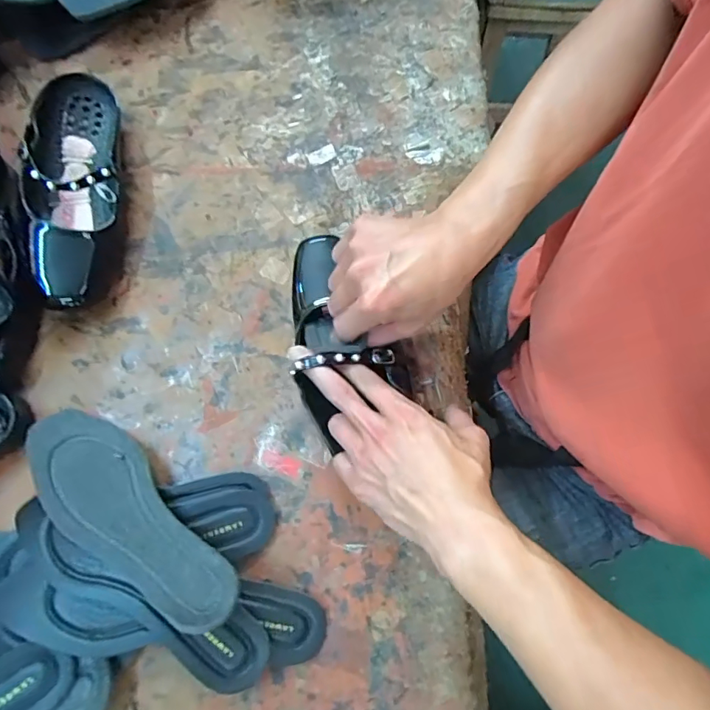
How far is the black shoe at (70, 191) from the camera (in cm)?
43.7
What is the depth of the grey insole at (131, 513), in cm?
35.7
